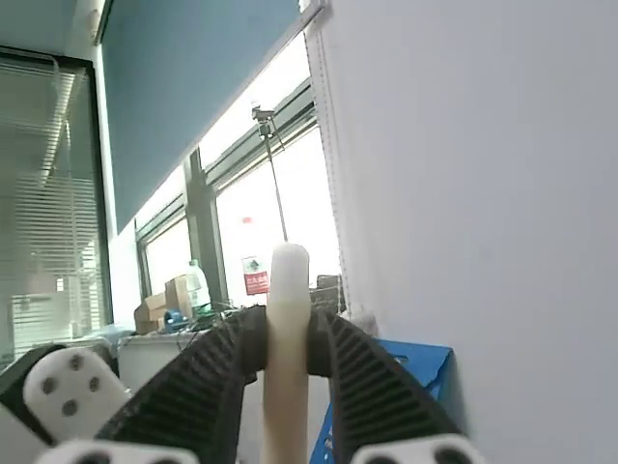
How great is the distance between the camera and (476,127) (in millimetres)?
532

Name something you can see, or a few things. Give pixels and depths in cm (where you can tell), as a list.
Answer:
- red-and-white sign (256, 275): 115.1 cm
- blue box (412, 368)
- window (237, 243)
- white wall (483, 193): 52.6 cm

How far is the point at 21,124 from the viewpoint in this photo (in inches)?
95.29

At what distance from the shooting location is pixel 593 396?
1.425ft

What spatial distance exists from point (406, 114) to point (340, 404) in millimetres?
586

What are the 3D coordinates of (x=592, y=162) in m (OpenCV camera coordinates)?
(0.270, -0.068, 0.430)

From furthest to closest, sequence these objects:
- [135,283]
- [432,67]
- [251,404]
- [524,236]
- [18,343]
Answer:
[135,283] > [18,343] > [251,404] > [432,67] > [524,236]

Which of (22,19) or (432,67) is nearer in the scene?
(432,67)

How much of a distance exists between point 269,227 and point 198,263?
2.034 feet

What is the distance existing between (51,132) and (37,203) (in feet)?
1.39

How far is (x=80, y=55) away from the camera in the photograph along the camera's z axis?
8.515ft

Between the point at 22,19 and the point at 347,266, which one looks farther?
the point at 22,19

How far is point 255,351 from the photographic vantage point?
0.12 meters

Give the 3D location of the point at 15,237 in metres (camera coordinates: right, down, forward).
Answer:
(-1.595, 0.025, 2.301)

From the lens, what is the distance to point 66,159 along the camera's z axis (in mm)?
2513

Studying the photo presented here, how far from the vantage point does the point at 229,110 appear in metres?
1.14

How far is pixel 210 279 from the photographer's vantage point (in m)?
1.63

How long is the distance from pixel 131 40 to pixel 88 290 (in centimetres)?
135.5
